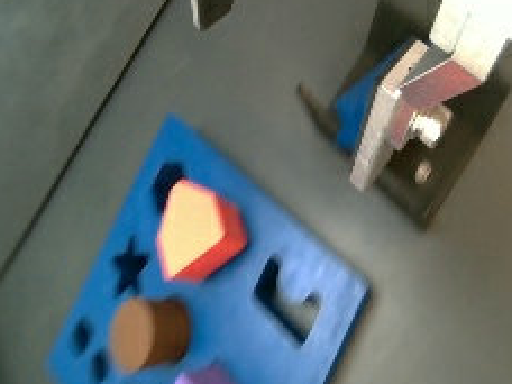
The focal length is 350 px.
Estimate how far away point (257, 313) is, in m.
0.28
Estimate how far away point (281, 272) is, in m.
0.28
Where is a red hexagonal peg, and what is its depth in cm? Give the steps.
Pixel: (200, 232)
Opposite edges: (160, 230), (243, 230)
Size in the image = 243 - 160 = 83 px
Real size ≈ 6.5 cm
Depth = focal length × real size / size in the image = 350 × 6.5 / 83 = 27.4 cm
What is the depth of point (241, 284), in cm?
29.3
